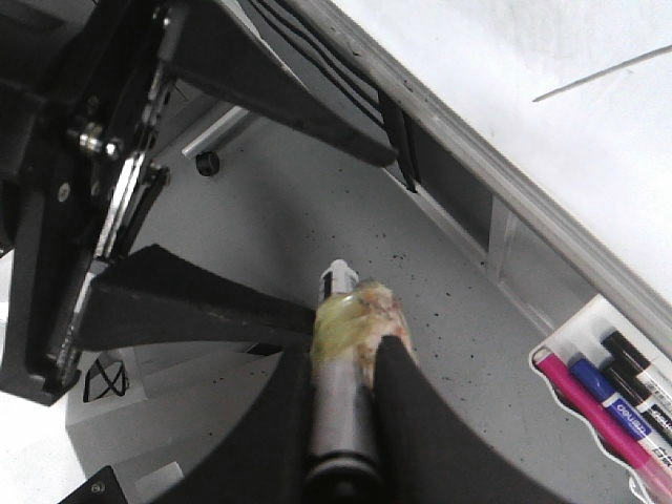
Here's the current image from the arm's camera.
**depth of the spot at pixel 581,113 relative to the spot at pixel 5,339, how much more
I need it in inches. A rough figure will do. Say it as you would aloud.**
Three inches

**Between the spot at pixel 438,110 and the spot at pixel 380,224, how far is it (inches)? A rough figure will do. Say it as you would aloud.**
Thirty-six inches

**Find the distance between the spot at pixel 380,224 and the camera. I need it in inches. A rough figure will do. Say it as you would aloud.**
Forty-eight inches

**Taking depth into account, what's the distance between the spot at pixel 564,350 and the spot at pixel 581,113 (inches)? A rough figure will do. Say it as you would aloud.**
Nine inches

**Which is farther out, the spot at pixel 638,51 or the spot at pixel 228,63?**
The spot at pixel 638,51

